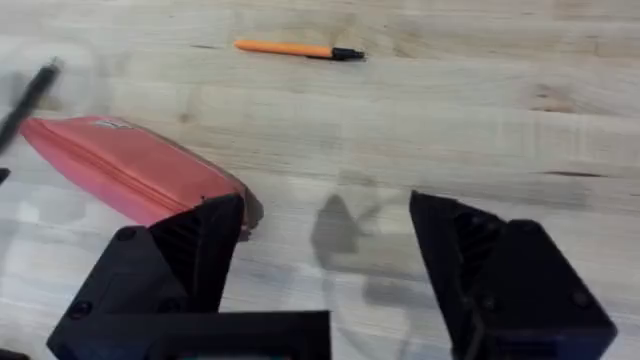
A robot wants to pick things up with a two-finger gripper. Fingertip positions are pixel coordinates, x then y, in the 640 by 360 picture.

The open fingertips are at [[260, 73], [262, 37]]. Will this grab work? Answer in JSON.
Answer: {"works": false, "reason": "off_balance"}

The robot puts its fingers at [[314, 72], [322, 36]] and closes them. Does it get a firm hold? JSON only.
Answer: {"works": true}

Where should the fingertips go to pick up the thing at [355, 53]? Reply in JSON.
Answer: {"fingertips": [[299, 65], [305, 39]]}

